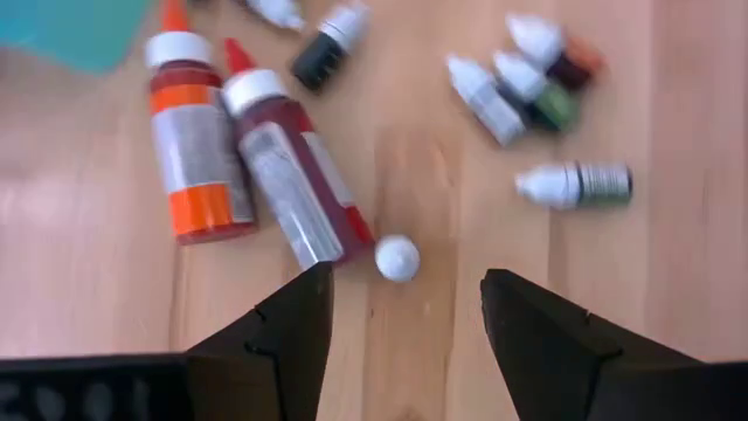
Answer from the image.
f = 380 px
In reality, the large red food coloring bottle at x=282, y=150 is 3 cm wide.
Measured point to point, the large red food coloring bottle at x=282, y=150 and the larger yellow-and-orange bottle at x=203, y=176 are 4 cm apart.
